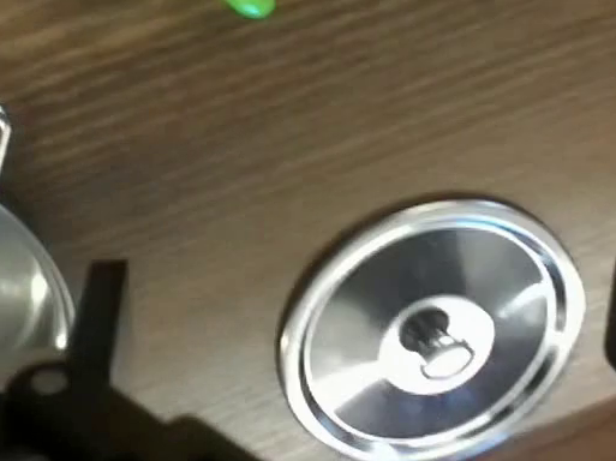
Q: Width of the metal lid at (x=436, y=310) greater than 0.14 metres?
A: No
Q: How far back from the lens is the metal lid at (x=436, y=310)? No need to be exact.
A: It's 28 centimetres away.
